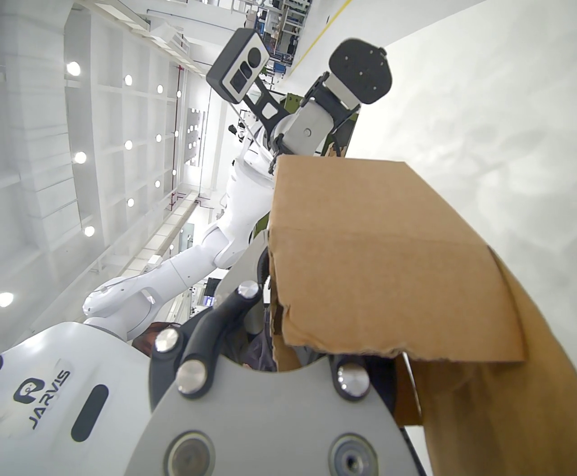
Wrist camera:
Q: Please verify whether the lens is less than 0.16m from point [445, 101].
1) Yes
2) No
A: 2
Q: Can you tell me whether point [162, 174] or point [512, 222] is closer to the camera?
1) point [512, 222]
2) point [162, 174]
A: 1
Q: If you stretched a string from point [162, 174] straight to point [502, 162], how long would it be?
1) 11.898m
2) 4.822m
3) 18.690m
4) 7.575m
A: 4
